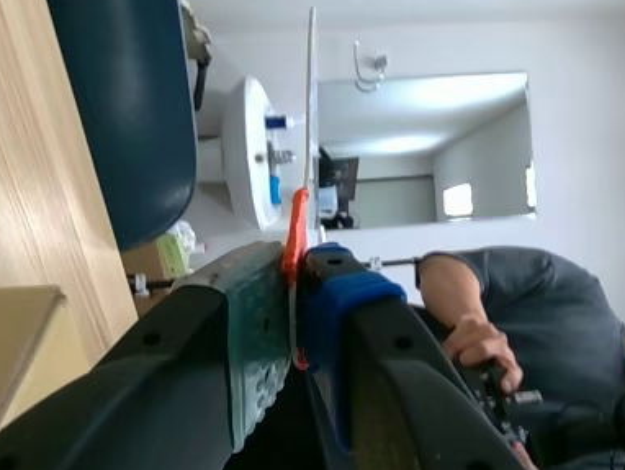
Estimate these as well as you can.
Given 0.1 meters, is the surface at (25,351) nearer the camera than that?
No.
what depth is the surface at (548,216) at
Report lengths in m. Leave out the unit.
2.64
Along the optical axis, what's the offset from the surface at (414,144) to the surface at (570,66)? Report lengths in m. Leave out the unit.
-0.42
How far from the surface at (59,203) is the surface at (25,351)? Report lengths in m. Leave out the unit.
0.32
